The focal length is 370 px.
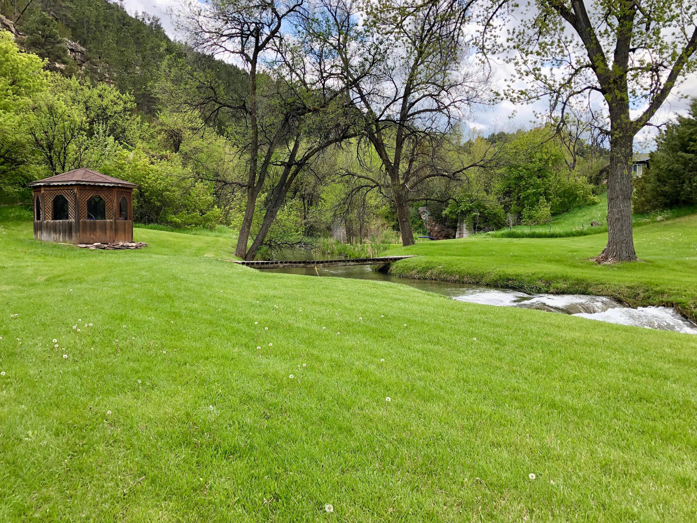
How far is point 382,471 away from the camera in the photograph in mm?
3114

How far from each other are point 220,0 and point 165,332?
1741 cm

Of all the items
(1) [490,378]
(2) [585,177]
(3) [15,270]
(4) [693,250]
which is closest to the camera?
(1) [490,378]

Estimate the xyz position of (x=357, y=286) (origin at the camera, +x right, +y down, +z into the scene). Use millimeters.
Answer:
(292, 839, 12243)

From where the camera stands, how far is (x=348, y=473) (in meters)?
3.09

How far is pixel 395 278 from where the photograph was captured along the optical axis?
19.7 meters

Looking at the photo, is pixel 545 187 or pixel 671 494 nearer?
pixel 671 494

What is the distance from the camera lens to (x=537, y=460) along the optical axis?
3241mm

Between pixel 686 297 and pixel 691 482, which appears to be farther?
pixel 686 297

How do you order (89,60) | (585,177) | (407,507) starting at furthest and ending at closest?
(89,60) → (585,177) → (407,507)

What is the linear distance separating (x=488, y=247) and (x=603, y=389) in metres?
21.1

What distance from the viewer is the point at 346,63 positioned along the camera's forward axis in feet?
58.6

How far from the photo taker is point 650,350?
20.3 ft

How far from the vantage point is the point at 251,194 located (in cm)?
2078

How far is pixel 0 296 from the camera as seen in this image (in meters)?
8.58

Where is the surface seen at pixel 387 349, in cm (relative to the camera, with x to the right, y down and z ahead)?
(63, 141, 596)

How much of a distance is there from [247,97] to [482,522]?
833 inches

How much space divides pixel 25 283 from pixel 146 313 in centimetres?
614

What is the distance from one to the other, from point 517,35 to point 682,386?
14.6 metres

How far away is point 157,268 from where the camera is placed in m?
12.4

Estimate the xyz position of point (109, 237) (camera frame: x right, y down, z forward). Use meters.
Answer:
(-14.12, -1.39, 21.78)

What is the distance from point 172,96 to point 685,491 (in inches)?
923

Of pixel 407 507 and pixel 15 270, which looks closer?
pixel 407 507
